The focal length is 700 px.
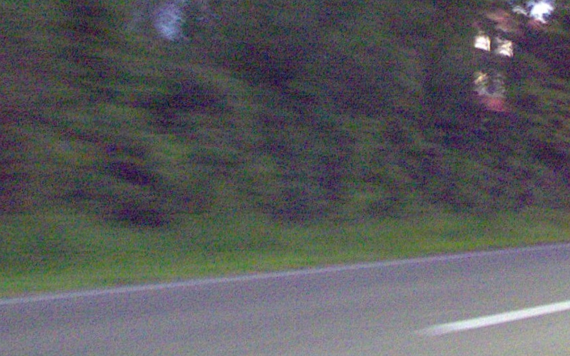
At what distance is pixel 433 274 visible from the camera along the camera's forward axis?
376 inches

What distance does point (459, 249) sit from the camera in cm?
1226

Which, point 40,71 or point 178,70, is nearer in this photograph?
point 40,71

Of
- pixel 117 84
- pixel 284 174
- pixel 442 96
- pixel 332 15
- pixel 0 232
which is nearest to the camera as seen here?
pixel 0 232

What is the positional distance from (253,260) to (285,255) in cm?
110

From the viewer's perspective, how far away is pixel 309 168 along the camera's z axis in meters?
16.0

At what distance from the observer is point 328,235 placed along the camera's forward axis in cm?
1361

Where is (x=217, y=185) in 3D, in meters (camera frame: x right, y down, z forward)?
(-1.28, 0.14, 14.01)

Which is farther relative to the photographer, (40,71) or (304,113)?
(304,113)

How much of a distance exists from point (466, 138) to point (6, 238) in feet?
43.5

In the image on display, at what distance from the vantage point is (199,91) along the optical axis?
1436 cm

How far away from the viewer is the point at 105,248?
1125cm

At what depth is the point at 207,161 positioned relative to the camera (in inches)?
567

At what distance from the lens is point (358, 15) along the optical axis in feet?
54.6

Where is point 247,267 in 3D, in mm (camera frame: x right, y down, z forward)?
(-505, 1206, 10105)

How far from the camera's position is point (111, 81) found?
45.4 feet

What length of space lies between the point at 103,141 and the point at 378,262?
527cm

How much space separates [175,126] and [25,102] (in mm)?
3719

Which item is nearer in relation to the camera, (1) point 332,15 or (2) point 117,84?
(2) point 117,84

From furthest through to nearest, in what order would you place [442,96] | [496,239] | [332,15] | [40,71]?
[442,96] > [332,15] > [496,239] > [40,71]

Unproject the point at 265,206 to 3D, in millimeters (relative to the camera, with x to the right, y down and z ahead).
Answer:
(-382, 572, 15047)

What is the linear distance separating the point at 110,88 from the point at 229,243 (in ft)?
11.7

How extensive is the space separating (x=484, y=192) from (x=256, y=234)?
843 cm
